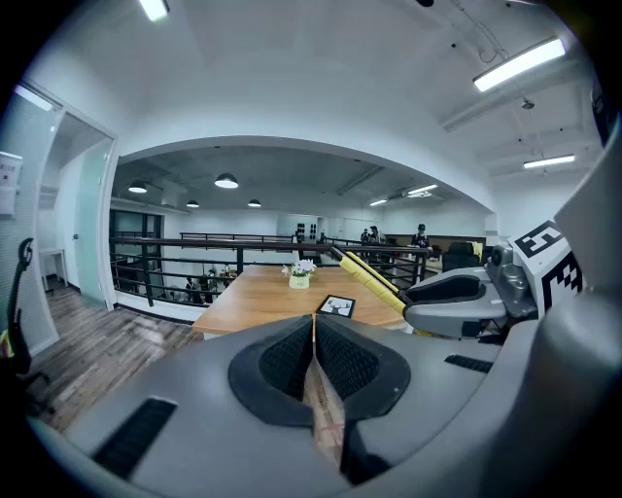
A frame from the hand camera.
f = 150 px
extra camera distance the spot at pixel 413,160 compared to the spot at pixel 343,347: 1.71 m.
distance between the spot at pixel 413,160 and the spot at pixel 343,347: 2.69 m.
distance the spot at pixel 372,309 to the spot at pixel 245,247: 1.34 m.
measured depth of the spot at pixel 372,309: 0.66 m.
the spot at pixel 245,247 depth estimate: 1.48 m.
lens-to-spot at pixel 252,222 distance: 6.32 m.
